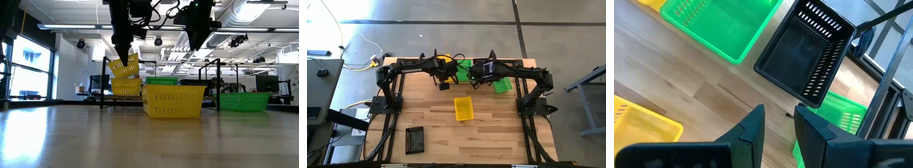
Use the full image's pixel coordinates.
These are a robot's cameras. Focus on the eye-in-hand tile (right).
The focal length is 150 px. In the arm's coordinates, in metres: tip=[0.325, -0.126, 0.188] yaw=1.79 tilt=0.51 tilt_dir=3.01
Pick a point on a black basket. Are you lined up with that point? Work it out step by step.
Black basket: pixel (805, 60)
Where the gripper would land: (752, 104)
Error right in the picture: about 0.097 m
Error up in the picture: about 0.085 m
Picture right, in the arm's axes = (cos(yaw), sin(yaw)) = (cos(1.79), sin(1.79)) = (-0.217, 0.976)
Picture up, in the arm's axes = (-sin(yaw), cos(yaw)) = (-0.976, -0.217)
Move = error right * picture right + error up * picture up = 0.097 * (-0.217, 0.976) + 0.085 * (-0.976, -0.217) = (-0.104, 0.076) m
Target = tip + move = (0.325, -0.126) + (-0.104, 0.076) = (0.221, -0.050) m
Distance to move = sqrt((-0.104)^2 + 0.076^2) = 0.129 m
Lined up (within 0.02 m)? 0.129 >= 0.02, so no
